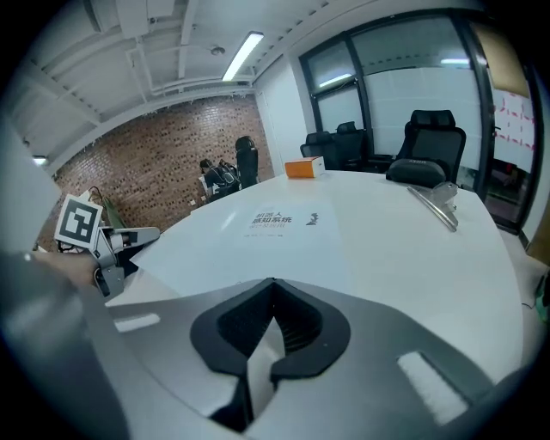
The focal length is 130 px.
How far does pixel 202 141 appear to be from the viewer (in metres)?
2.244

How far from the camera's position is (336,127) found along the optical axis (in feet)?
6.043

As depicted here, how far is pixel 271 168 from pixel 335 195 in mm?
3245

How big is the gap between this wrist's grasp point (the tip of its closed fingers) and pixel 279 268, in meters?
0.045

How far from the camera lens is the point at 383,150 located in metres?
1.449

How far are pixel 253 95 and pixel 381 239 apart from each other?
12.445 feet

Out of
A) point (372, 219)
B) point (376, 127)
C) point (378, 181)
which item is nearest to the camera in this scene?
point (372, 219)

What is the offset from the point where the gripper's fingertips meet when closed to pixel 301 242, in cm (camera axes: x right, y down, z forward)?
(4.4, -1.3, 7.4)

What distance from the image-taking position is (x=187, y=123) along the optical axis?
6.434ft

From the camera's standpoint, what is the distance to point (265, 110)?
8.178ft

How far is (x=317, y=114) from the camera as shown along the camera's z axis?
194.6 cm

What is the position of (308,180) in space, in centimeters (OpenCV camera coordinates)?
(12.2, -12.6, 46.5)

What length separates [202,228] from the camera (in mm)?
308

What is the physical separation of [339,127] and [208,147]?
2491 millimetres

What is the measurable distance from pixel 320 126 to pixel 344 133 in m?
0.592

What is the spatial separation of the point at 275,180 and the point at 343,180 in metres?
0.300

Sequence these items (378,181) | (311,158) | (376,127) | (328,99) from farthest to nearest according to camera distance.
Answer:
(328,99) → (376,127) → (311,158) → (378,181)

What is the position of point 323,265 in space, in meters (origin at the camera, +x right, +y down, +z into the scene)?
(0.055, 0.058, 0.136)

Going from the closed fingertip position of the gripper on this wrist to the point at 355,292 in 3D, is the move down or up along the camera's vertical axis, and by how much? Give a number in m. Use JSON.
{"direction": "down", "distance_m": 0.019}

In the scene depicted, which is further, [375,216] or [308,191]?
[308,191]

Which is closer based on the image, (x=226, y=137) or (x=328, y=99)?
(x=328, y=99)

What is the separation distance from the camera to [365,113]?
4.387 ft

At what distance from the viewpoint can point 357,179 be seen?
1.223 feet

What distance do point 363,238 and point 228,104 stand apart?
11.356 ft

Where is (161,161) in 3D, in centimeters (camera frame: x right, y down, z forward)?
(-218.3, -102.8, 189.3)

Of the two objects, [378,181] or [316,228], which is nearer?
[316,228]

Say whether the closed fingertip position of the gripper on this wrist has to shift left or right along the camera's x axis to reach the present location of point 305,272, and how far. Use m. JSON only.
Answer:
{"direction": "right", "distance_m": 0.041}
